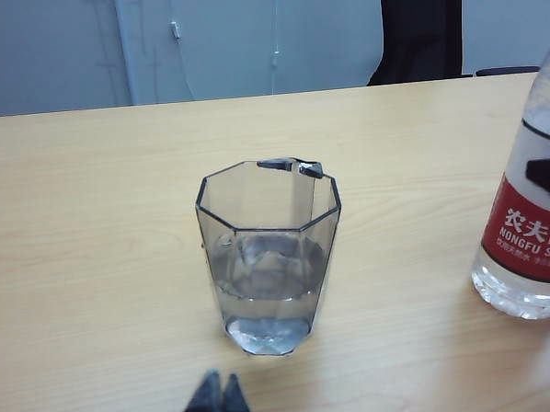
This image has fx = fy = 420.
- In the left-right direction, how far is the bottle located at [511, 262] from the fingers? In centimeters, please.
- It's 17.1 cm right.
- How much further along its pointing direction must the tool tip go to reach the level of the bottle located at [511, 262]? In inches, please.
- Approximately 6.5 in.
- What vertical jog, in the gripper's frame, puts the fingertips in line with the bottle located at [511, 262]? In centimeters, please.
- Move 7.8 cm down.
